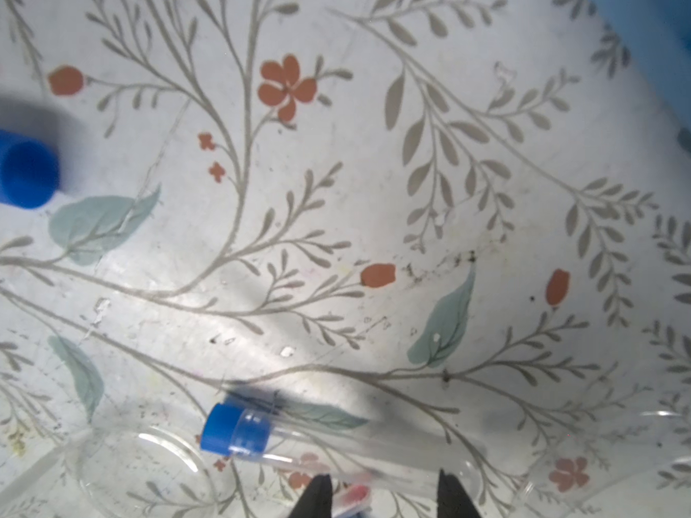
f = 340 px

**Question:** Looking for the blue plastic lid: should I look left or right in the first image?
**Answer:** Left

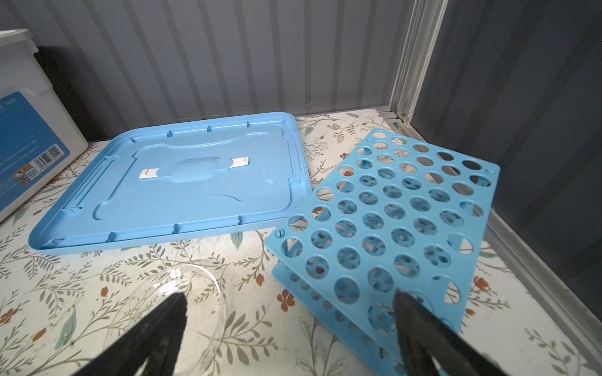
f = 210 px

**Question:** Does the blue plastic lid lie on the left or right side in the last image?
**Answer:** Left

